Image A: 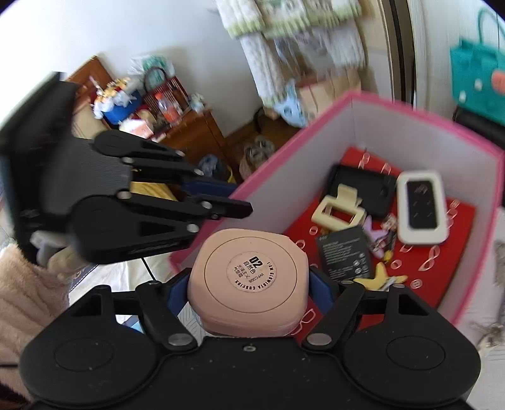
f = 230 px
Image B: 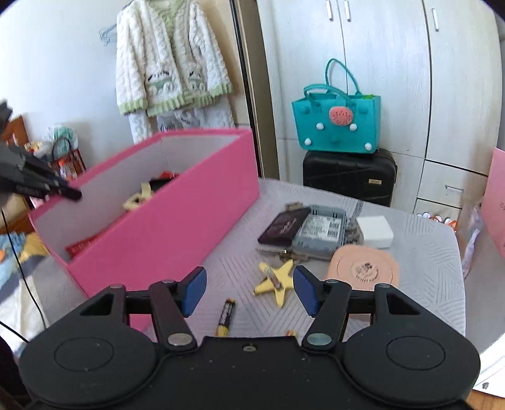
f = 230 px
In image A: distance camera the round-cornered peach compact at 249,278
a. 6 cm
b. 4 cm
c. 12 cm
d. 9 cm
c. 12 cm
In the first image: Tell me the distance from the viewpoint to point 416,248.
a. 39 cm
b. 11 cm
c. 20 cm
c. 20 cm
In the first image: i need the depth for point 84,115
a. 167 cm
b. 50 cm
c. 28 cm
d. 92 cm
d. 92 cm
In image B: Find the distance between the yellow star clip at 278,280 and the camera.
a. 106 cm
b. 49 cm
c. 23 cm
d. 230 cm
c. 23 cm
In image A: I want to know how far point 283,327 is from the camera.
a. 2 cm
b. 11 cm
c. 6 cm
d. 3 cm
b. 11 cm
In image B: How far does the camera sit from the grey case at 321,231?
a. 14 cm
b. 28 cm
b. 28 cm
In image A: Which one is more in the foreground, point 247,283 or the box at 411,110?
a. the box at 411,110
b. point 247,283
b. point 247,283
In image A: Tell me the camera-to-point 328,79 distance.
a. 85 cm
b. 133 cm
a. 85 cm
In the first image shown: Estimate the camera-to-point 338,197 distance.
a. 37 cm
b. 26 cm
b. 26 cm
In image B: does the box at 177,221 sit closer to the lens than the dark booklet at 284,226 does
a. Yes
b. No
a. Yes
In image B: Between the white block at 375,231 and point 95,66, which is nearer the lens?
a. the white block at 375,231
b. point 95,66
a. the white block at 375,231
